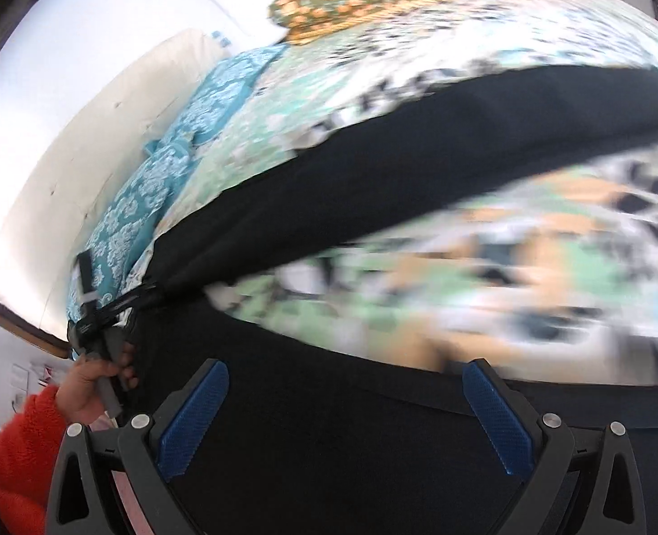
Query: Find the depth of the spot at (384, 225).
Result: 8.0 inches.
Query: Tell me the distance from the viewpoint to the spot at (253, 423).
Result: The depth is 6.3 inches.
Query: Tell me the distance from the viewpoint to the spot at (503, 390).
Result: Its depth is about 2.8 inches.
